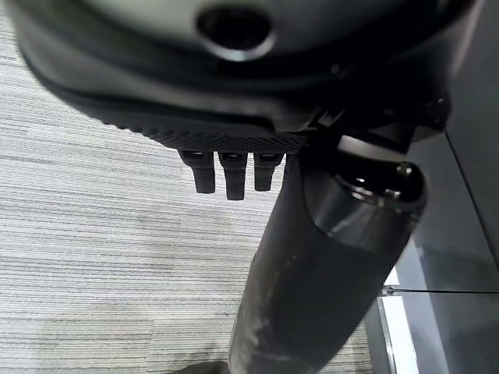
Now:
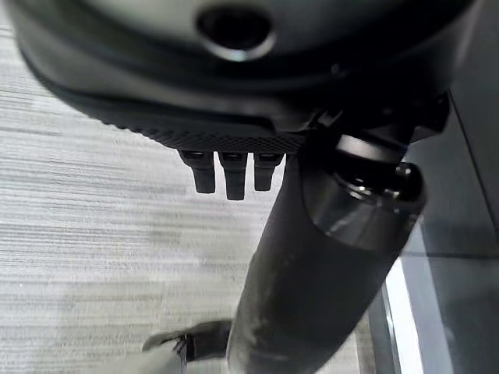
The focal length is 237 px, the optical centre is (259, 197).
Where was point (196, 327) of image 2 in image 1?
[187, 368]
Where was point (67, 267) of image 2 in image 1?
[52, 303]
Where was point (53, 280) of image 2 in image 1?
[38, 316]
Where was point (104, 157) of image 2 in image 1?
[99, 185]
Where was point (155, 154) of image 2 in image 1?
[151, 183]
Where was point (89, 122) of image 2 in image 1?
[85, 150]
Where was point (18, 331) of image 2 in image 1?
out of view
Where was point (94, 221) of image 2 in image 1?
[84, 253]
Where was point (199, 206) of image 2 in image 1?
[194, 237]
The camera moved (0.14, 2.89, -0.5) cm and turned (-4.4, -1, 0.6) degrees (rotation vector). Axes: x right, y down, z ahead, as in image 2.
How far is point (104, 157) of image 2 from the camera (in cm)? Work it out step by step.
In image 1: (99, 185)
Lens distortion: small
With the camera's turn undone = (99, 185) rotated by (4.4, 1, -0.6) degrees = (104, 169)
Parallax in y = 169 - 157 = 12 px
Pixels from centre = 169 - 197 = -28 px
Depth = (focal length × move down - pixels from centre × move ahead) / parallax = (237 × 2.89 - (-28) × (-0.5)) / 12 = (684.93 - 14) / 12 = 670.93 / 12 = 55.9 cm
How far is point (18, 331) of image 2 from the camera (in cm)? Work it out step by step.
In image 1: out of view, so can't triangulate
Depth ≈ 42.2 cm
